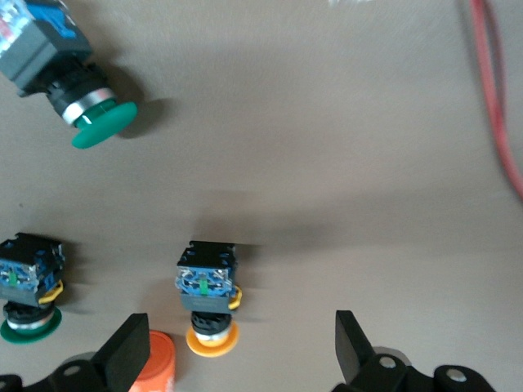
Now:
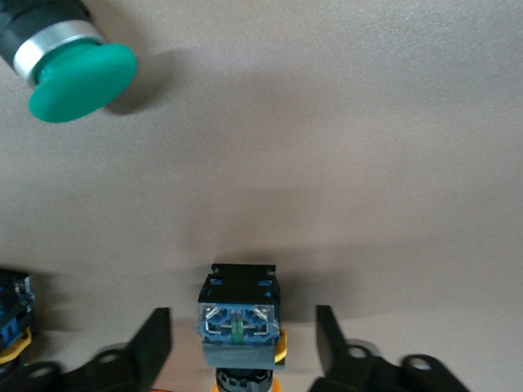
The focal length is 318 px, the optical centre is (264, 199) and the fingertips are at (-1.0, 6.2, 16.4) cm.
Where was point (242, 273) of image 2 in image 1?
[209, 247]
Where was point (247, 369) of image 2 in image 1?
[210, 313]
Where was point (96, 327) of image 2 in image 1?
[108, 282]
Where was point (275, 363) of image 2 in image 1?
[230, 310]
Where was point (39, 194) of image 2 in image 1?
[70, 188]
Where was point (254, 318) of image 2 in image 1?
[214, 277]
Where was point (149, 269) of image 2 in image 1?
[146, 242]
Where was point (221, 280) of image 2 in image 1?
[194, 252]
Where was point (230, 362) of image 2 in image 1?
[198, 307]
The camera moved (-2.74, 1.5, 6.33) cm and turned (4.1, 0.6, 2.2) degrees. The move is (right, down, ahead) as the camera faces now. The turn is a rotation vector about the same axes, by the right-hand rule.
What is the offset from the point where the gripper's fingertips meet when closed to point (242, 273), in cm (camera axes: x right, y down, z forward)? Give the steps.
Same point in image 1: (209, 247)
Lens distortion: small
Without the rotation = (209, 247) rotated by (-4.1, -0.6, -2.2) degrees = (207, 273)
Shift in x = 207 − 242 = -35 px
Pixels from centre = 207 − 264 = -57 px
Depth = (focal length × move right − pixels from centre × move ahead) ÷ shift = (318 × (-2.74) − (-57) × 6.33) ÷ (-35) = (-871.32 − (-360.81)) ÷ (-35) = -510.51 ÷ (-35) = 14.6 cm
Right of the camera = (x − centre x) × depth ÷ focal length = (242 − 264) × 14.6 ÷ 318 = -1.0 cm
Down from the camera = (y − centre y) × depth ÷ focal length = (273 − 199) × 14.6 ÷ 318 = 3.4 cm
From the fingertips = (right, down, depth) − fingertips = (-1.0, 3.4, 14.6) − (-1.0, 6.2, 16.4) = (0.0, -2.8, -1.8) cm
Is that point where the fingertips would close? no
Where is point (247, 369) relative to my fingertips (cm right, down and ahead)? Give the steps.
Same point in image 1: (210, 313)
Lens distortion: small
Without the rotation = (210, 313) rotated by (-4.1, -0.6, -2.2) degrees = (210, 342)
Shift in x = 210 − 247 = -37 px
Pixels from centre = 210 − 264 = -54 px
Depth = (focal length × move right − pixels from centre × move ahead) ÷ shift = (318 × (-2.74) − (-54) × 6.33) ÷ (-37) = (-871.32 − (-341.82)) ÷ (-37) = -529.5 ÷ (-37) = 14.3 cm
Right of the camera = (x − centre x) × depth ÷ focal length = (247 − 264) × 14.3 ÷ 318 = -0.8 cm
Down from the camera = (y − centre y) × depth ÷ focal length = (369 − 199) × 14.3 ÷ 318 = 7.6 cm
From the fingertips = (right, down, depth) − fingertips = (-0.8, 7.6, 14.3) − (-1.0, 6.2, 16.4) = (0.2, 1.4, -2.1) cm
Is that point where the fingertips would close? maybe
